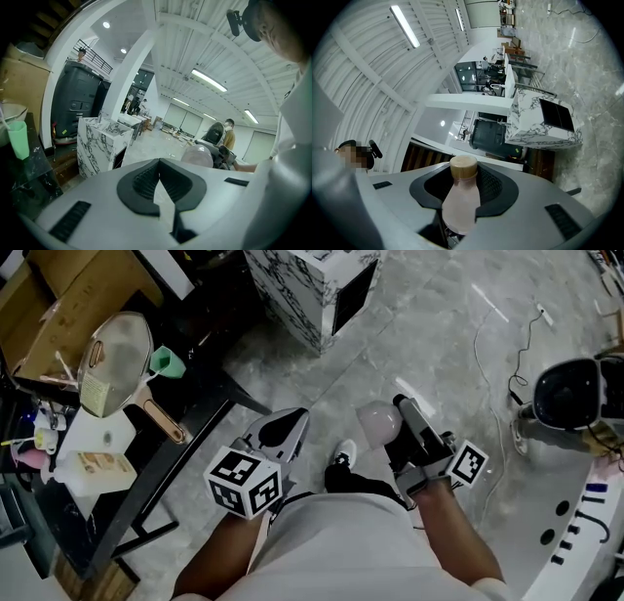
[request] What's the depth to the point at x=131, y=118 (metres)?
[reply] approx. 1.69 metres
[request] Not the pixel distance, the real one: how far is the point at x=174, y=88 from the sink counter at pixel x=100, y=144 (metres)?
[reply] approx. 4.31 metres
[request] Which is the more faraway one, the point at x=171, y=126 or the sink counter at pixel x=100, y=144?
[reply] the point at x=171, y=126
[request] From this vantage point, how far off is the point at x=166, y=68 (metres)?
[reply] approx. 2.47 metres
[request] What's the length of the vector from the point at x=166, y=68 to the point at x=164, y=118 (metres)?
[reply] approx. 3.51 metres
[request] The point at x=182, y=119 or the point at x=174, y=88, farther from camera?
[reply] the point at x=182, y=119
